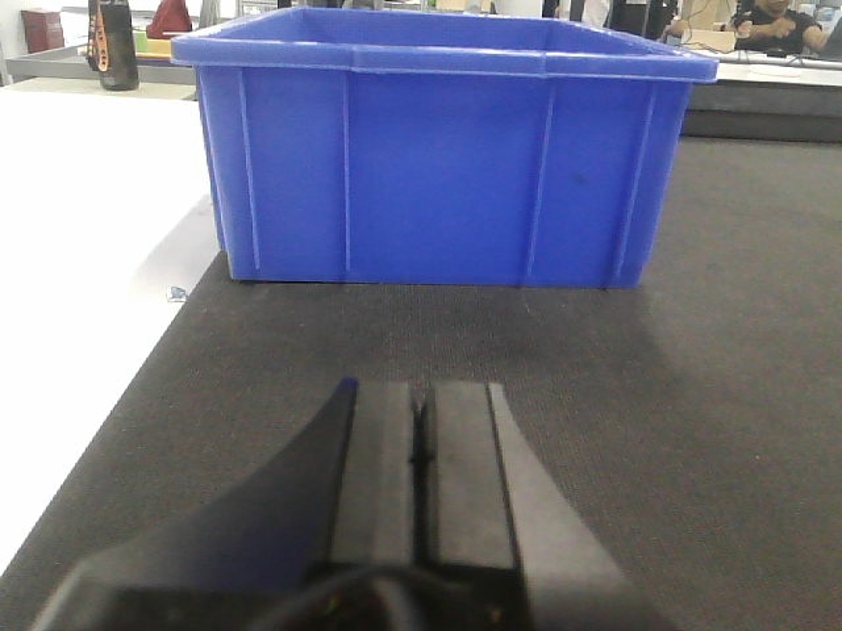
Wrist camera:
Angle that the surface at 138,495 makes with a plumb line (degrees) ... 90
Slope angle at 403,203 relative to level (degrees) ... 85
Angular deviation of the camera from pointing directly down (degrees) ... 63
